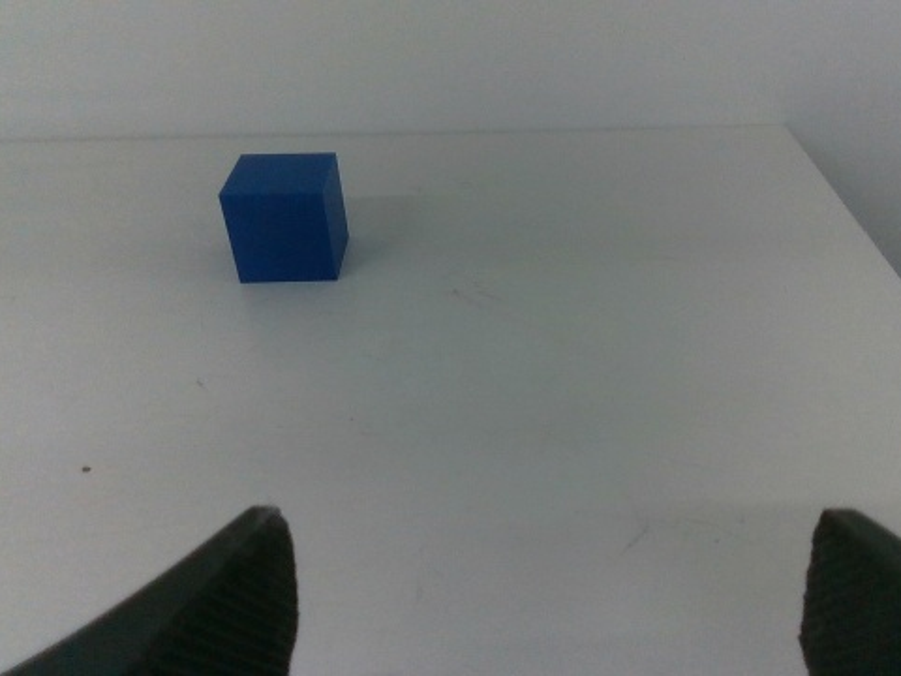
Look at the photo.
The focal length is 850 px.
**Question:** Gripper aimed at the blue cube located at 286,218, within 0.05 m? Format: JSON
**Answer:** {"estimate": false}

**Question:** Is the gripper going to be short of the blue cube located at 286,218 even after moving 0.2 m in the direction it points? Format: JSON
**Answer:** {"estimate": true}

